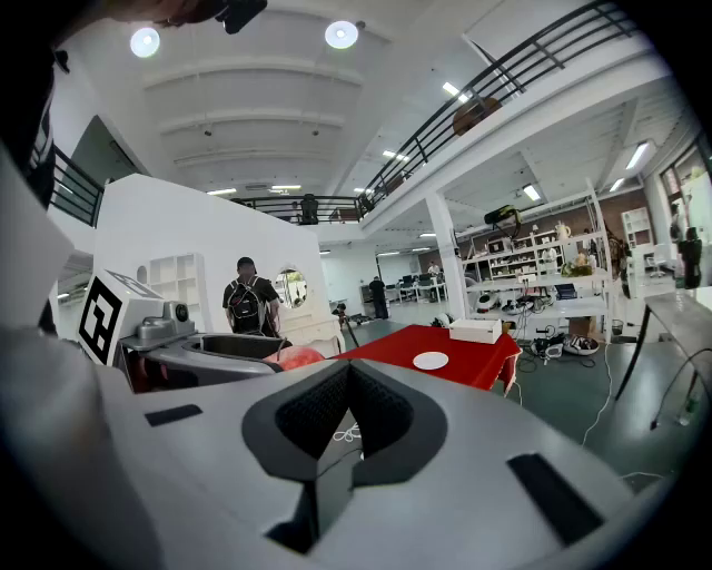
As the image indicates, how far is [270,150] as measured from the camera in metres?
4.349

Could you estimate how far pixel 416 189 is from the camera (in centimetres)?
273.9

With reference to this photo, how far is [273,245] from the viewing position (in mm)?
2277

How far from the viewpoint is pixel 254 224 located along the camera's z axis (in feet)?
7.178

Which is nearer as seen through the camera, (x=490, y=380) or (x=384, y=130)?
(x=490, y=380)

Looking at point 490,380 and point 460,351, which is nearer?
point 490,380

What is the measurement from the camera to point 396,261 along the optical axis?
257.70 inches

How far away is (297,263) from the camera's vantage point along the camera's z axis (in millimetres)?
2415

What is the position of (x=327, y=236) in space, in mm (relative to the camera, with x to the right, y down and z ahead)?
(-666, -1059, 4132)

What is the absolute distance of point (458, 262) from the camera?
2.395 metres

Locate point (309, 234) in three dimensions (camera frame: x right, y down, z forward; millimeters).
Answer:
(-710, -711, 2603)

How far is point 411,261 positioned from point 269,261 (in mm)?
5759

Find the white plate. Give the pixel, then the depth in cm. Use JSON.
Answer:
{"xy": [431, 361], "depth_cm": 66.9}

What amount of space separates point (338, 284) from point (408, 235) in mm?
2797

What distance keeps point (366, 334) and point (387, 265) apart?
11.220 feet

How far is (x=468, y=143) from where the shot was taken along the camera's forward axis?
159.9 centimetres

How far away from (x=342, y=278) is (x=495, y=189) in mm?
4794

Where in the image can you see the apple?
[297, 356]

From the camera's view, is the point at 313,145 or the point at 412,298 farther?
the point at 412,298
